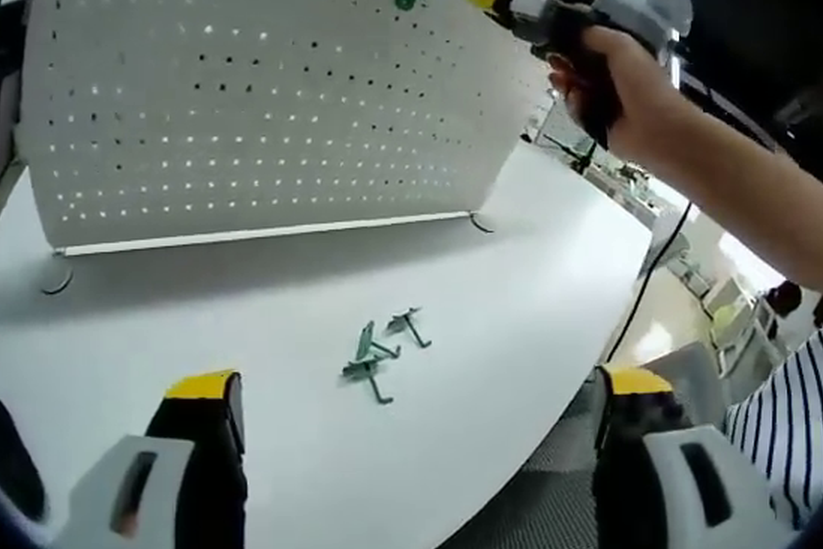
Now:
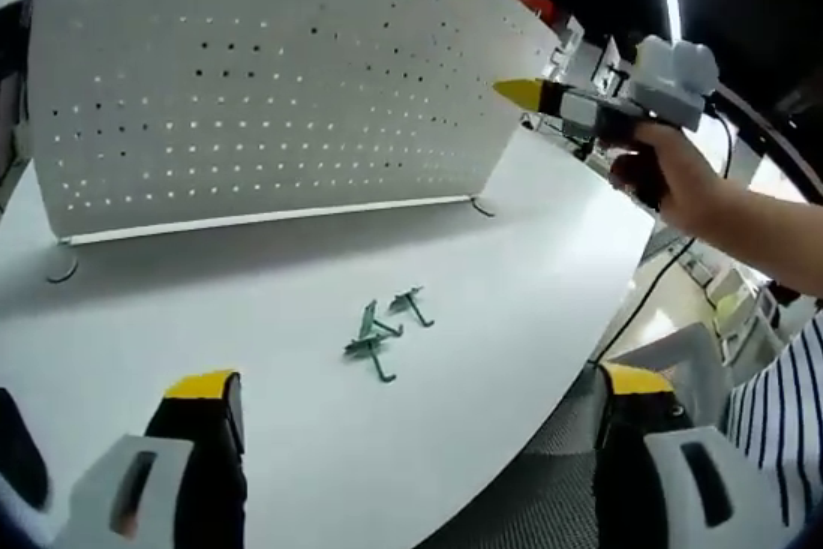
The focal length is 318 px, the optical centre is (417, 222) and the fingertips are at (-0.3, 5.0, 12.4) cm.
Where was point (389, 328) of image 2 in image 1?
[386, 350]
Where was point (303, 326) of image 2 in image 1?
[301, 345]
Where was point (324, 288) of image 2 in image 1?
[322, 307]
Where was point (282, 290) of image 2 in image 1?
[279, 308]
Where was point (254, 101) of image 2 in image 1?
[252, 115]
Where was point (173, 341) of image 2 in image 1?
[170, 356]
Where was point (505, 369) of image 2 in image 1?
[504, 389]
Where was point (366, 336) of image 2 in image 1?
[363, 358]
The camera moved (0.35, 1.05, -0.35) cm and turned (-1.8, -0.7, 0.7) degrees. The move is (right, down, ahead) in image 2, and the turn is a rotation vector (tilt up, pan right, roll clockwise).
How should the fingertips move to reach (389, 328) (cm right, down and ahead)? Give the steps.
In image 1: (386, 350)
Lens distortion: too large to triangulate
Depth ≈ 30.0 cm
Right of the camera ≈ -2.8 cm
Down from the camera ≈ 10.5 cm
Offset = (right, down, depth) - fingertips = (-2.8, 10.5, 30.0) - (-0.3, 5.0, 12.4) = (-2.5, 5.5, 17.6) cm
Between the fingers? no
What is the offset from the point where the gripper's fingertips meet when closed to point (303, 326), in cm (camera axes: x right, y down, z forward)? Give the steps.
In image 1: (301, 345)
Lens distortion: too large to triangulate
Depth ≈ 27.1 cm
Right of the camera ≈ -10.6 cm
Down from the camera ≈ 9.6 cm
Offset = (right, down, depth) - fingertips = (-10.6, 9.6, 27.1) - (-0.3, 5.0, 12.4) = (-10.3, 4.6, 14.7) cm
Between the fingers? no
